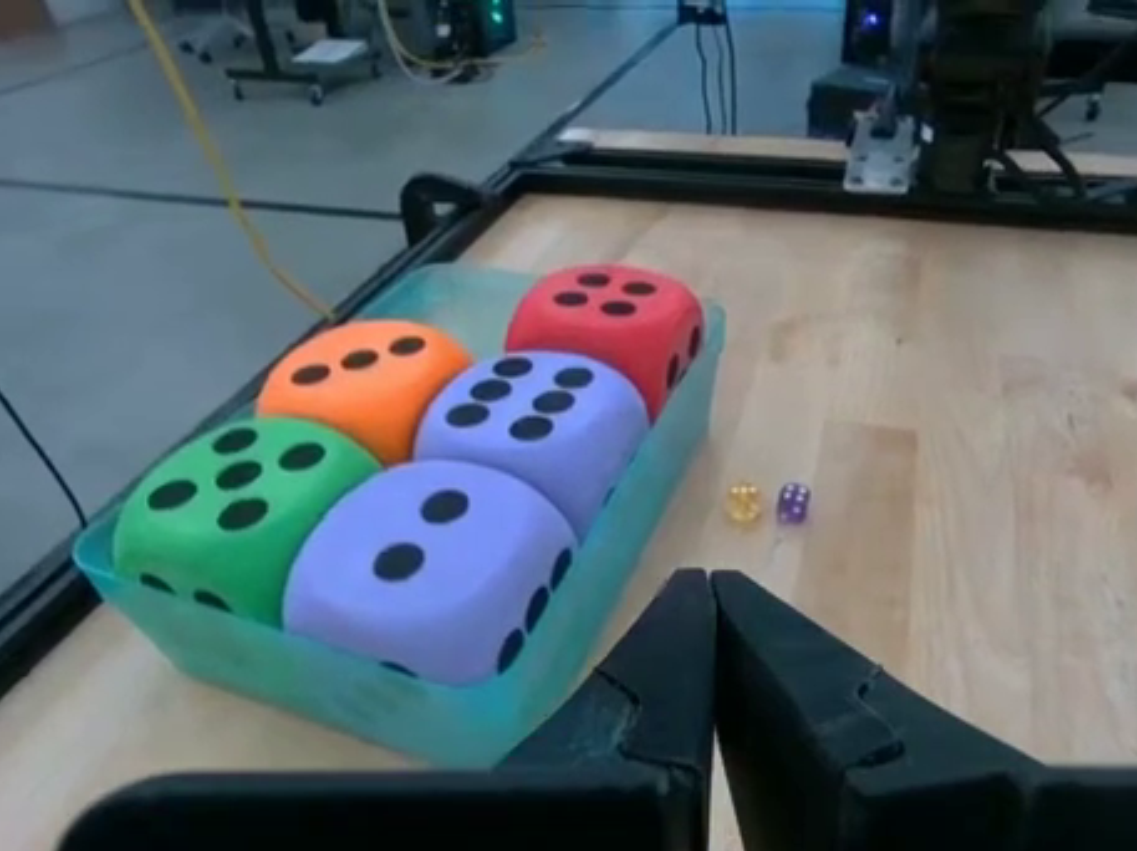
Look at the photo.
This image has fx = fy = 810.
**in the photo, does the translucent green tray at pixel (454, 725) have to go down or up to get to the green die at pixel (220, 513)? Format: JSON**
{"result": "up"}

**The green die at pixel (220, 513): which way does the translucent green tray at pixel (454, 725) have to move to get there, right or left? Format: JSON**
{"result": "left"}

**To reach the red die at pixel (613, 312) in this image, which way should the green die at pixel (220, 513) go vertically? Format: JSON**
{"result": "up"}

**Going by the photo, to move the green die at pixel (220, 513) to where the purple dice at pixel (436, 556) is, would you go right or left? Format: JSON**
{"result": "right"}

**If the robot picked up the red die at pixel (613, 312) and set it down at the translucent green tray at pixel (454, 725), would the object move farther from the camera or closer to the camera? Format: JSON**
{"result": "closer"}

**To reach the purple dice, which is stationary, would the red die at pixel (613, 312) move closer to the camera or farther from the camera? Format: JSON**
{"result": "closer"}

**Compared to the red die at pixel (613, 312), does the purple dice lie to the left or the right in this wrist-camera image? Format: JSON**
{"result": "left"}

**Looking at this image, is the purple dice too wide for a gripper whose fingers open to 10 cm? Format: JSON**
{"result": false}

